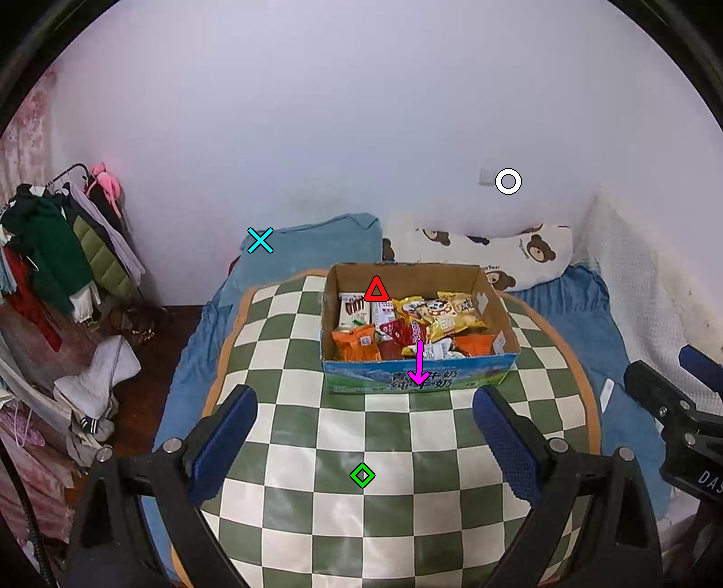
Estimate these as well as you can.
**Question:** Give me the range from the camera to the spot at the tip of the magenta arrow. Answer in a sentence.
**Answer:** The spot at the tip of the magenta arrow sits 17.9in from the camera.

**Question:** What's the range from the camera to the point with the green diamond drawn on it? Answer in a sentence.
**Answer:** The depth of the point with the green diamond drawn on it is 15.1in.

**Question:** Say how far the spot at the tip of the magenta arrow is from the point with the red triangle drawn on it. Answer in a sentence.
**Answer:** The point with the red triangle drawn on it lies at a distance from the spot at the tip of the magenta arrow of about 9.8in.

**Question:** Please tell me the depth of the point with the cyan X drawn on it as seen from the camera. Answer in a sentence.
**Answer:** Relative to the camera, the point with the cyan X drawn on it sits at a depth of 52.7in.

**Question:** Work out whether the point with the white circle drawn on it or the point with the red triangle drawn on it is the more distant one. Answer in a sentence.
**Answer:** Depth comparison of the point with the white circle drawn on it and the point with the red triangle drawn on it: the farther is the point with the white circle drawn on it.

